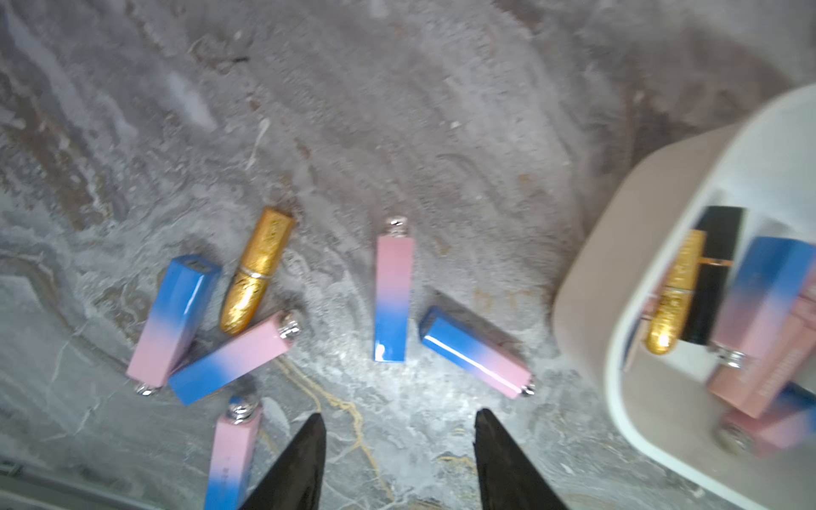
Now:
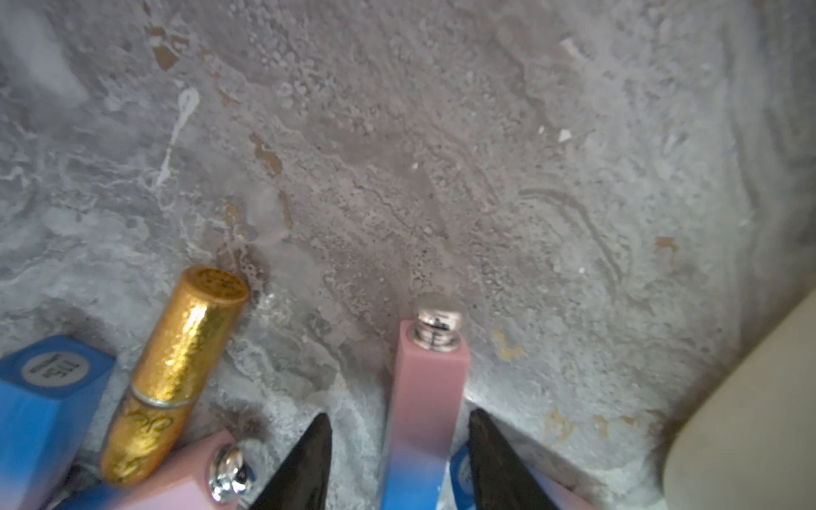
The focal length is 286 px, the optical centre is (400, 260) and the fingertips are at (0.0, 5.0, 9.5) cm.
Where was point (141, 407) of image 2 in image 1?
[245, 277]
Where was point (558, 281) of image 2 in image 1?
[465, 204]
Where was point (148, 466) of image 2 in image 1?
[245, 318]
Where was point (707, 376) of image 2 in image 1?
[569, 259]
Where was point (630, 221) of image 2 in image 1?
[500, 167]
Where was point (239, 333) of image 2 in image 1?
[289, 248]
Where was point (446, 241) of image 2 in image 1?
[399, 186]
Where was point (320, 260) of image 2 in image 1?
[332, 202]
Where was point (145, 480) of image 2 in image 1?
[242, 331]
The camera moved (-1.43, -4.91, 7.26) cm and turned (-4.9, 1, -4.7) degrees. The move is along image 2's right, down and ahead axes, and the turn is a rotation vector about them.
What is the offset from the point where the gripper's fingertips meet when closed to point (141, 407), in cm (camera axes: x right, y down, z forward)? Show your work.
Same point in image 1: (245, 277)
Lens distortion: small
With the camera's turn undone = (245, 277) rotated by (4.9, -1, 4.7) degrees = (239, 239)
Parallax in y = 239 - 407 = -168 px
Pixels from centre = 239 - 260 = -21 px
Depth = (focal length * move down - pixels from centre * move ahead) / parallax = (286 * (-4.91) - (-21) * 7.26) / (-168) = (-1404.26 - (-152.46)) / (-168) = -1251.8 / (-168) = 7.5 cm
Right of the camera ≈ -6.9 cm
Down from the camera ≈ 3.6 cm
From the fingertips = (right, down, depth) - fingertips = (-6.9, 3.6, 7.5) - (0.0, 5.0, 9.5) = (-6.9, -1.4, -2.0) cm
Between the fingers? no
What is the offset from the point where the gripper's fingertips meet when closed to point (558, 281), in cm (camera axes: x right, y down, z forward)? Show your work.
Same point in image 1: (465, 204)
Lens distortion: small, but non-square pixels can throw off triangulation
Depth ≈ 9.7 cm
Right of the camera = (x - centre x) * depth / focal length = (558 - 400) * 9.7 / 286 = 5.4 cm
Down from the camera = (y - centre y) * depth / focal length = (281 - 260) * 9.7 / 286 = 0.7 cm
From the fingertips = (right, down, depth) - fingertips = (5.4, 0.7, 9.7) - (0.0, 5.0, 9.5) = (5.4, -4.3, 0.2) cm
Between the fingers? no
